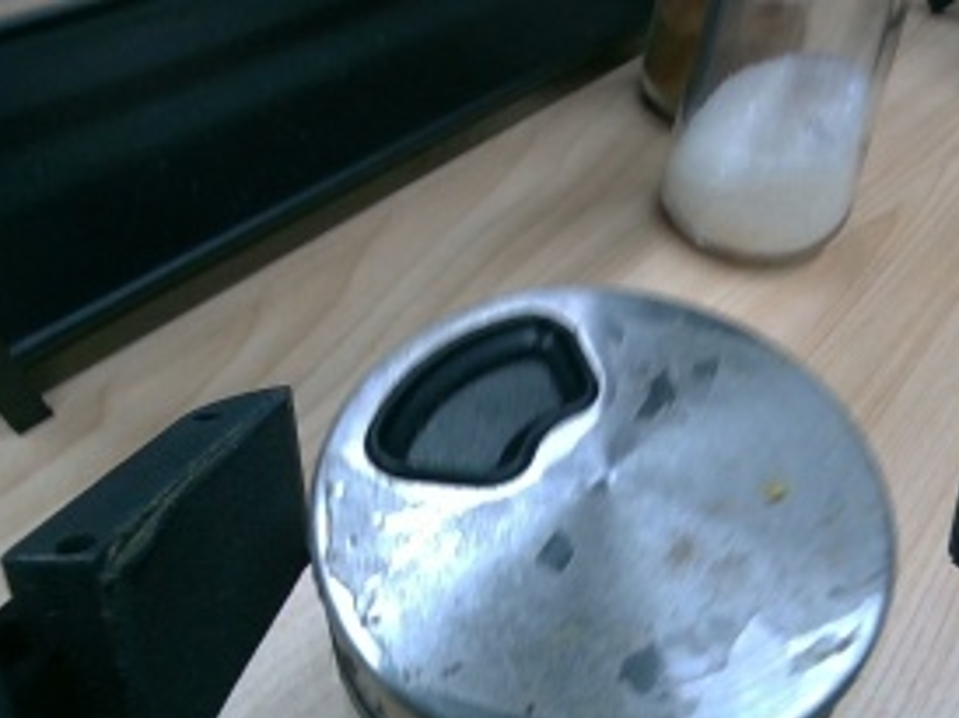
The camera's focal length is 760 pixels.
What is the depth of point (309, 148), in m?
0.273
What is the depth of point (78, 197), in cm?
24.4
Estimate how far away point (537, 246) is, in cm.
24.5
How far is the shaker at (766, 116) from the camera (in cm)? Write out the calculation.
Actual size ~ 5.9 cm
Opposite edges: (687, 95), (866, 143)
Apparent size = sqrt((866 - 687)**2 + (143 - 95)**2) = 185 px
Depth = focal length * actual size / apparent size = 760 * 5.9 / 185 = 24.2 cm
